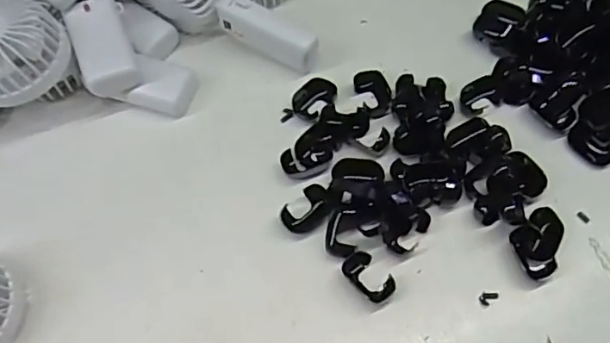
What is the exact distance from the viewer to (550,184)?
436mm

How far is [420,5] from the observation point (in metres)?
0.552

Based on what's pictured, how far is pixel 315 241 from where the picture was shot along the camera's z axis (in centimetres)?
41.9

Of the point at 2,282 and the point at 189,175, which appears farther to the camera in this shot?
the point at 189,175

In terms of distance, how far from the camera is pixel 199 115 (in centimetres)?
49.6

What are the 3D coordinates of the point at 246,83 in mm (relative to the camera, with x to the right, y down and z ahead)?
(-53, -82, 516)

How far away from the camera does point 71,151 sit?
19.28 inches

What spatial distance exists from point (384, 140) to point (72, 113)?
28.3 centimetres

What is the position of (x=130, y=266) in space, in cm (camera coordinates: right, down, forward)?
(-13.7, 7.6, 43.5)

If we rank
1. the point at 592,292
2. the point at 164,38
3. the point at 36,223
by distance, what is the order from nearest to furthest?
the point at 592,292
the point at 36,223
the point at 164,38

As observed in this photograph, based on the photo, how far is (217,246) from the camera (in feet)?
1.426

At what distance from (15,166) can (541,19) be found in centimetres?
49.1

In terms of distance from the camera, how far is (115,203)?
1.526ft

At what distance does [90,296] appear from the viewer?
425 mm

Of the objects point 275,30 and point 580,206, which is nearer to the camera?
point 580,206

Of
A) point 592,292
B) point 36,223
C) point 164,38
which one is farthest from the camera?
point 164,38

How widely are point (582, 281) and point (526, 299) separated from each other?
48mm

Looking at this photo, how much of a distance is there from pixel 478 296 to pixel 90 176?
1.107 feet

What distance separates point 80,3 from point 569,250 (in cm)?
45.4

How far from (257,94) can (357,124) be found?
0.103 m

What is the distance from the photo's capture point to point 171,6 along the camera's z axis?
0.498 m

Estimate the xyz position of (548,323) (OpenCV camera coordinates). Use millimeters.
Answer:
(183, 114, 384)
